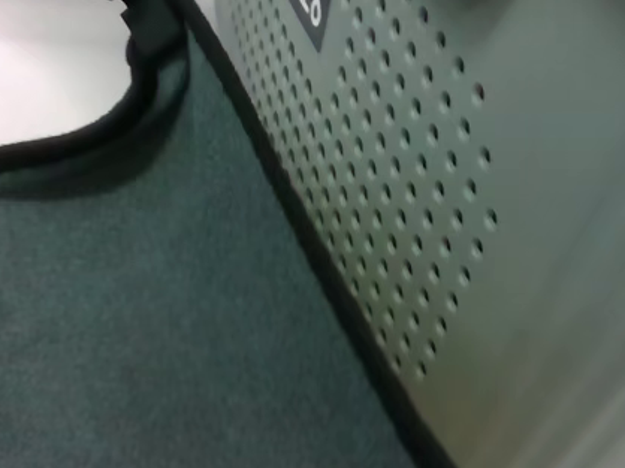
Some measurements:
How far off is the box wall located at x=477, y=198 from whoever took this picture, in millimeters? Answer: Approx. 221 millimeters
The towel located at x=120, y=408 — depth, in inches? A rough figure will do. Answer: Approx. 12 inches
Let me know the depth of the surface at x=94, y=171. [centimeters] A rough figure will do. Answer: Approx. 37 centimeters
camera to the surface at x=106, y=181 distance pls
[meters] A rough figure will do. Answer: Approx. 0.37 meters
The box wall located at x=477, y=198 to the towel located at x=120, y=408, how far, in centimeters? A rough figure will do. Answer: Approx. 15 centimeters
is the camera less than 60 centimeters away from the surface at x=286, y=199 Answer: Yes
